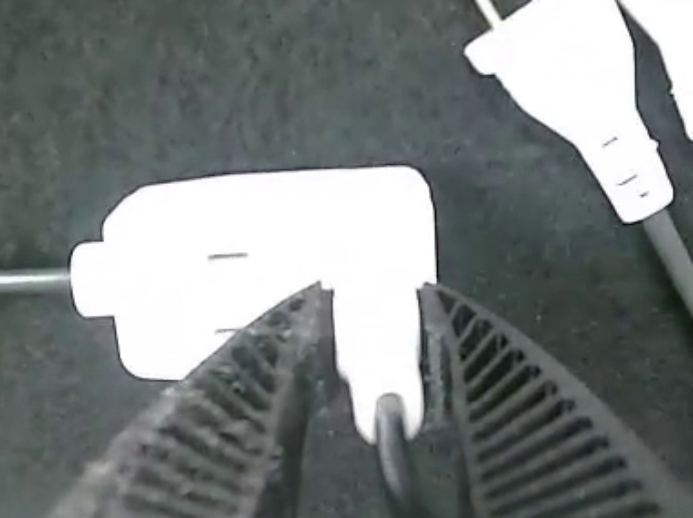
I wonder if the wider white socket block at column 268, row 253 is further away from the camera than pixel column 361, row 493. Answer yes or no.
No.
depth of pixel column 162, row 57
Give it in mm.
131
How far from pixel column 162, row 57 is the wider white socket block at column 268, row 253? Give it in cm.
3.5
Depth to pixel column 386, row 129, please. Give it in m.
0.133
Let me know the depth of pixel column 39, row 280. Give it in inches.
5.7
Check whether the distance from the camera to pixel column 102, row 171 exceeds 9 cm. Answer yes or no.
Yes.
